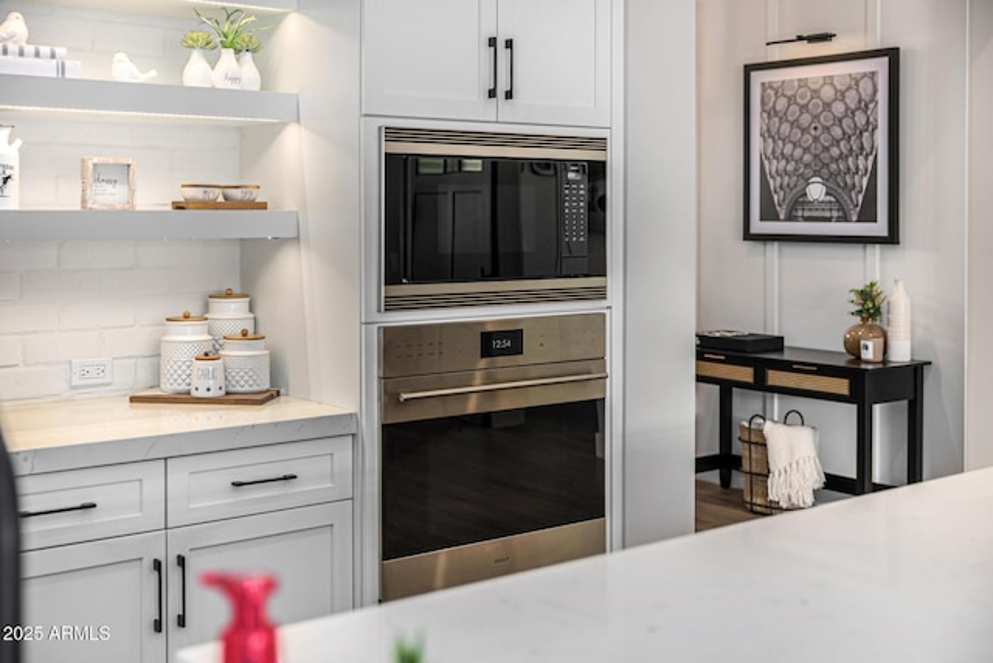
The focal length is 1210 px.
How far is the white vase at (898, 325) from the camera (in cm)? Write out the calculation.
Edge pixels: (899, 280), (898, 362)
Real size ≈ 35.9 cm
Apparent size = sqrt((899 - 898)^2 + (362 - 280)^2) = 82 px
Distance from the camera = focal length * real size / apparent size = 1210 * 35.9 / 82 = 529.7 cm
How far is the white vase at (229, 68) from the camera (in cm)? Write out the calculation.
Edge pixels: (227, 48), (227, 88)
Real size ≈ 11.1 cm
Apparent size = 88 - 48 = 40 px
Distance from the camera = focal length * real size / apparent size = 1210 * 11.1 / 40 = 335.8 cm
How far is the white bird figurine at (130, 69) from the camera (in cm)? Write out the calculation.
Edge pixels: (112, 56), (154, 79)
Real size ≈ 12.5 cm
Apparent size = sqrt((154 - 112)^2 + (79 - 56)^2) = 48 px
Distance from the camera = focal length * real size / apparent size = 1210 * 12.5 / 48 = 315.1 cm
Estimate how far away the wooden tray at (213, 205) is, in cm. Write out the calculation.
Edge pixels: (170, 205), (267, 205)
Real size ≈ 26.6 cm
Apparent size = 267 - 170 = 97 px
Distance from the camera = focal length * real size / apparent size = 1210 * 26.6 / 97 = 331.8 cm
